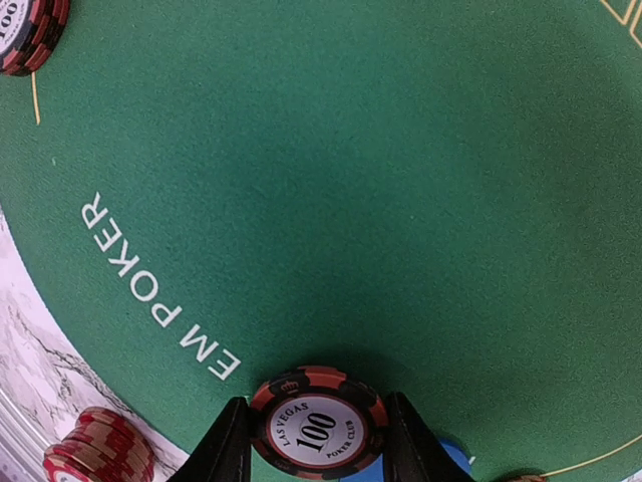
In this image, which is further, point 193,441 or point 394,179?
point 193,441

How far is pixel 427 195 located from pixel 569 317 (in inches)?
2.47

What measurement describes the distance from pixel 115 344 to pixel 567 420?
167 millimetres

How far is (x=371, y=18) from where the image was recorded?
0.076 metres

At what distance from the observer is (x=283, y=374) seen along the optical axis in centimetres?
8.4

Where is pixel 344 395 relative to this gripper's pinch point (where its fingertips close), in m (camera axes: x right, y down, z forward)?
(0.007, -0.013, -0.013)

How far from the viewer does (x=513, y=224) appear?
0.083 m

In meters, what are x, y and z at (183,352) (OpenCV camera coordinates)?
(-0.041, 0.036, 0.100)

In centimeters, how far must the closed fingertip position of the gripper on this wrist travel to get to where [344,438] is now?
1.5

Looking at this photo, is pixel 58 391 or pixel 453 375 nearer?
pixel 453 375

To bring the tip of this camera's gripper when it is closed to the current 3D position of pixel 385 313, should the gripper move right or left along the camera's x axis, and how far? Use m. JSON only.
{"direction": "right", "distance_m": 0.019}

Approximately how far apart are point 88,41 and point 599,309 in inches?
7.41

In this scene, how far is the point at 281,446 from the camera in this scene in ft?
0.269

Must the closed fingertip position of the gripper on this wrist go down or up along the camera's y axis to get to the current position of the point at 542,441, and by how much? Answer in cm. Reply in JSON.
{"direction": "down", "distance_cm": 2.5}

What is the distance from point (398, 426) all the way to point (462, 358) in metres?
0.031

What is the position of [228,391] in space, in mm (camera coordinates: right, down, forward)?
(-27, 49, 101)

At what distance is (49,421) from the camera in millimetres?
122

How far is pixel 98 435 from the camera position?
99 mm

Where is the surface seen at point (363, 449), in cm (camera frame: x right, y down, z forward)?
(1.4, 5.6, 8.0)

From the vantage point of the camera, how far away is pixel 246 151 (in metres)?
0.086

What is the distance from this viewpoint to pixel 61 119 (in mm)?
89

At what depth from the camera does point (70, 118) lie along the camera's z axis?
0.292 ft

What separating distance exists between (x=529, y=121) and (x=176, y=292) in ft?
0.365

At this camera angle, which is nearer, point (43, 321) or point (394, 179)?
point (394, 179)
